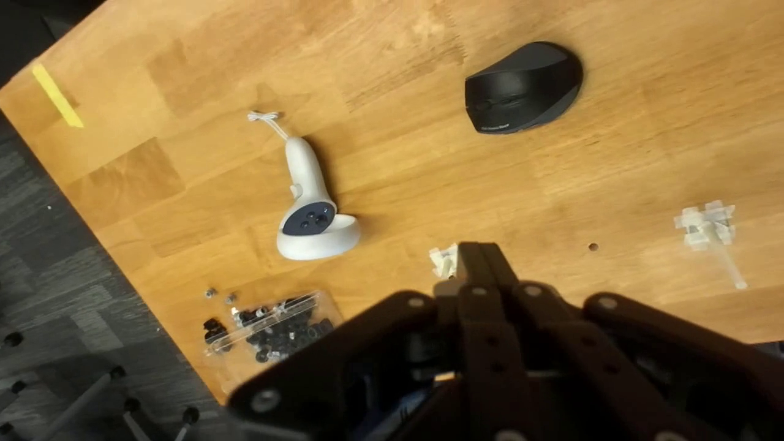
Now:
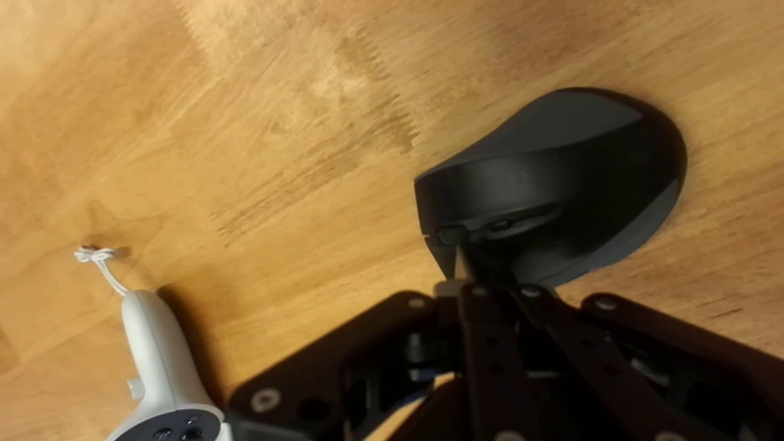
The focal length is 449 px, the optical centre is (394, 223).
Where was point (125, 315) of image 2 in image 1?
[288, 150]
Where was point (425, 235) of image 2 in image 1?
[466, 106]
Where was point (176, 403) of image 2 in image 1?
[320, 198]
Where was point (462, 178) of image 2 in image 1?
[490, 80]
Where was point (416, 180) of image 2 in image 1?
[465, 80]
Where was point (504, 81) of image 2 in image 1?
[511, 34]
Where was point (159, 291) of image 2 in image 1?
[303, 138]
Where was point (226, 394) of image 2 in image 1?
[340, 200]
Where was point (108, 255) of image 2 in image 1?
[274, 116]
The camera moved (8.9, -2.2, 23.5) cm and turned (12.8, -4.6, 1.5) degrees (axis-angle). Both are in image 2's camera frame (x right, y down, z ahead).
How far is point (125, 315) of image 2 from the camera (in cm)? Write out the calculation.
In image 1: (288, 150)
Lens distortion: small
Corrected for the turn = (288, 150) rotated by (-12.8, 4.6, -1.5) degrees = (326, 254)
Disparity in x = 326 - 125 = 201 px
Pixels from centre = 326 - 394 = -68 px
Depth = (focal length · move right - pixels from centre · move ahead) / disparity = (449 · 8.9 - (-68) · 23.5) / 201 = (3996.1 - (-1598)) / 201 = 5594.1 / 201 = 27.8 cm
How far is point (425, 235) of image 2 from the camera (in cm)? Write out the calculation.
In image 1: (466, 106)
Lens distortion: small
Corrected for the turn = (466, 106) rotated by (-12.8, 4.6, -1.5) degrees = (499, 206)
Disparity in x = 499 - 425 = 74 px
Pixels from centre = 499 - 394 = 105 px
Depth = (focal length · move right - pixels from centre · move ahead) / disparity = (449 · 8.9 - 105 · 23.5) / 74 = (3996.1 - 2467.5) / 74 = 1528.6 / 74 = 20.7 cm
